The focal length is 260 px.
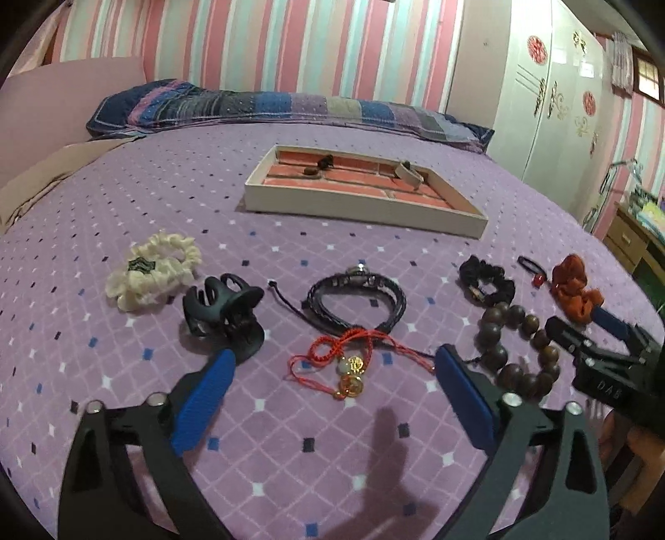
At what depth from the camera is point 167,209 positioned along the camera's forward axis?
0.28 meters

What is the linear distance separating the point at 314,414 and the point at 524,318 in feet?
0.68

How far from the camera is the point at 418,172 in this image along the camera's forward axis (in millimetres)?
509

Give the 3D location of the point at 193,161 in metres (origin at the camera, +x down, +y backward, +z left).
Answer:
(-0.245, -0.467, 0.309)

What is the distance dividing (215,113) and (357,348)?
119.6 centimetres

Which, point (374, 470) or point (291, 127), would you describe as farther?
point (291, 127)

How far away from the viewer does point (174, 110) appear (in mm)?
858

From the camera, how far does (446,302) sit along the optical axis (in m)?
0.21

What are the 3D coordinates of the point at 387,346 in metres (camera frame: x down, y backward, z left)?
(0.051, -0.169, -0.037)

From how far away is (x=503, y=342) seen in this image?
18.2 centimetres

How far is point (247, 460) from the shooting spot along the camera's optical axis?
10.3 centimetres

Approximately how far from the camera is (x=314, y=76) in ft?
4.47

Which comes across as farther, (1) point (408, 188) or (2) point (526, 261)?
(1) point (408, 188)

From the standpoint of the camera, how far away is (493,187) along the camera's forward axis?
2.085ft

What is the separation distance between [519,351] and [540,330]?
3.7 centimetres

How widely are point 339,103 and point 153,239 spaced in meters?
1.15

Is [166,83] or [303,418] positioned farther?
[166,83]
